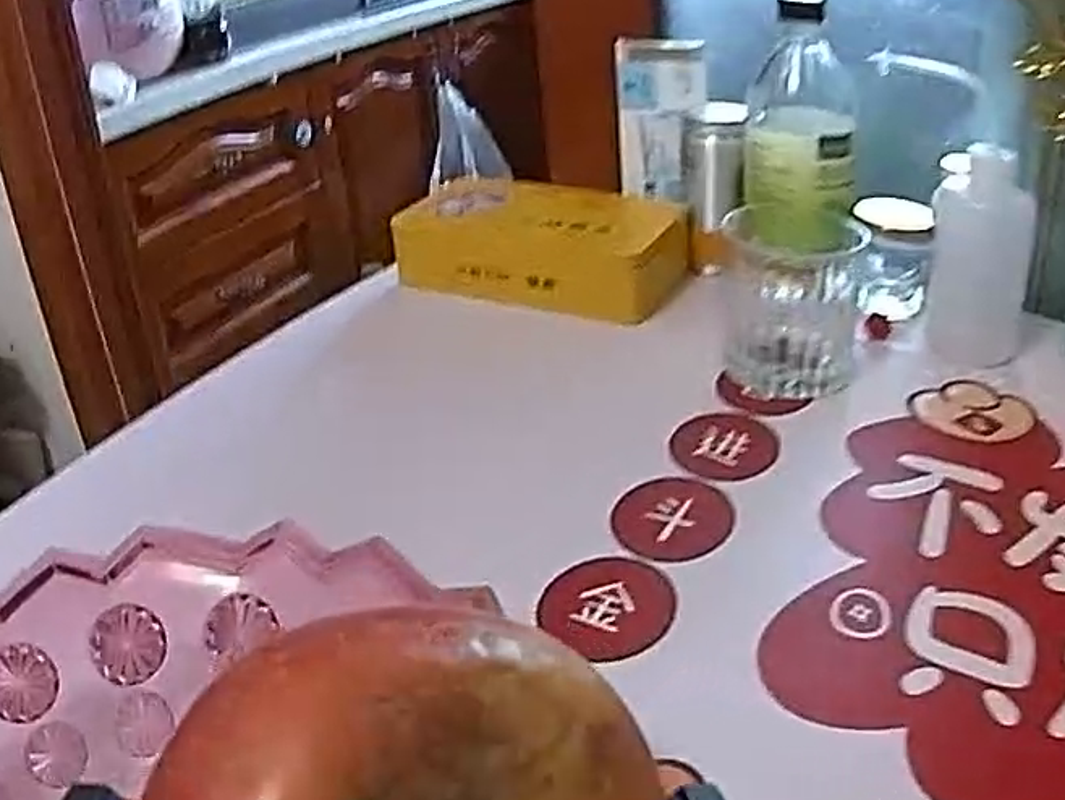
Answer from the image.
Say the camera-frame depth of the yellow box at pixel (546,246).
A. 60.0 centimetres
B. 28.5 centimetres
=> A
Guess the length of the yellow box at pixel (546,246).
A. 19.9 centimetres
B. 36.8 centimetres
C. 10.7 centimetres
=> A
